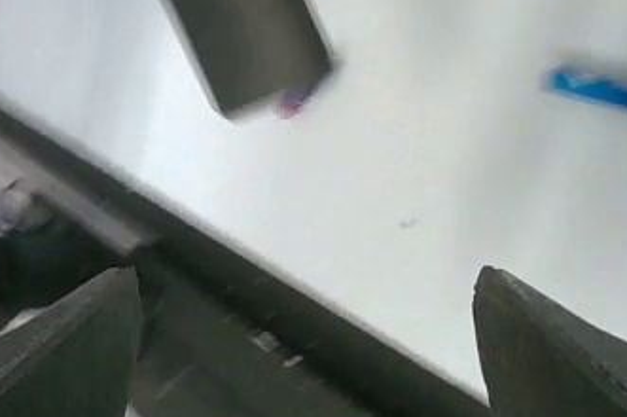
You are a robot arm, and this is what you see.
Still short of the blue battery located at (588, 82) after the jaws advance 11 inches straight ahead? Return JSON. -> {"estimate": false}
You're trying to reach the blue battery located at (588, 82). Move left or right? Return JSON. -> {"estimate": "right"}
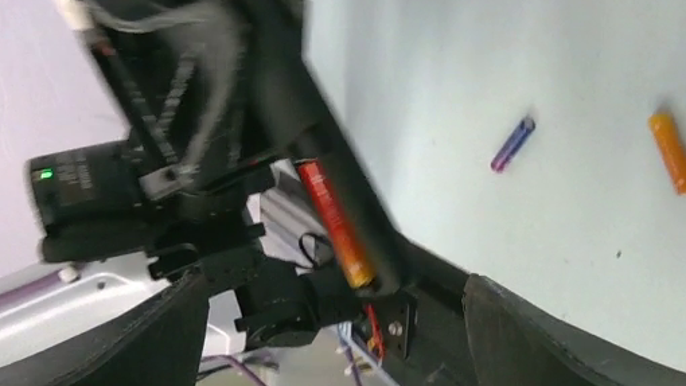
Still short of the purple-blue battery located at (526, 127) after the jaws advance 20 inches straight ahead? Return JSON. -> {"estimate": false}
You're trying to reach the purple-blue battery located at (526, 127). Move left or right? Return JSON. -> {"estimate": "right"}
